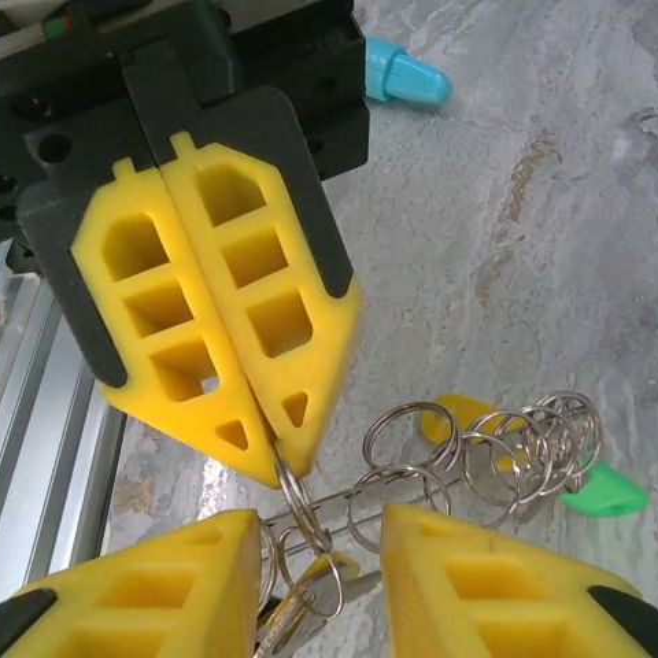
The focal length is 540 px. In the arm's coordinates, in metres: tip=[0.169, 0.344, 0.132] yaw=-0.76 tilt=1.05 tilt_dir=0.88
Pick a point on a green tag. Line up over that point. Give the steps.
Green tag: at (602, 491)
Spot straight below the gripper: (365, 613)
Gap right in the image ~ 0.086 m
Gap up in the image ~ 0.033 m
Image right, in the arm's axes = (cos(yaw), sin(yaw)) = (cos(-0.76), sin(-0.76)) = (0.725, -0.689)
Image up, in the arm's axes = (-sin(yaw), cos(yaw)) = (0.689, 0.725)
Move = gap right * image right + gap up * image up = 0.086 * (0.725, -0.689) + 0.033 * (0.689, 0.725) = (0.085, -0.035) m
Target = tip + move = (0.169, 0.344) + (0.085, -0.035) = (0.254, 0.309) m
Length of the move = sqrt(0.085**2 + (-0.035)**2) = 0.092 m
Lined up already (within 0.02 m)? 0.092 >= 0.02, so no
